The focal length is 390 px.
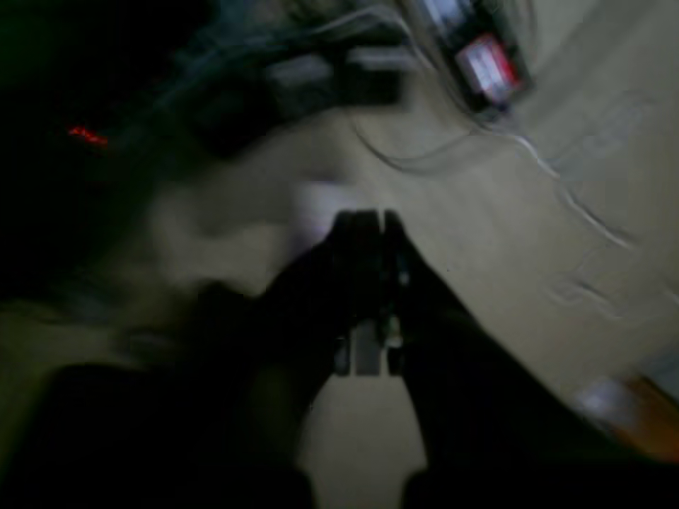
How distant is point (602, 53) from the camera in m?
0.21

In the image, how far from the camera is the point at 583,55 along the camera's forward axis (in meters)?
0.21

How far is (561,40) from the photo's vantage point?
207mm

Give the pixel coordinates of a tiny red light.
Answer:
(85,136)

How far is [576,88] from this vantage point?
22.1 centimetres

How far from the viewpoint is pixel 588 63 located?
8.45 inches

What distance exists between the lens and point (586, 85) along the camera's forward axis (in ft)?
0.72
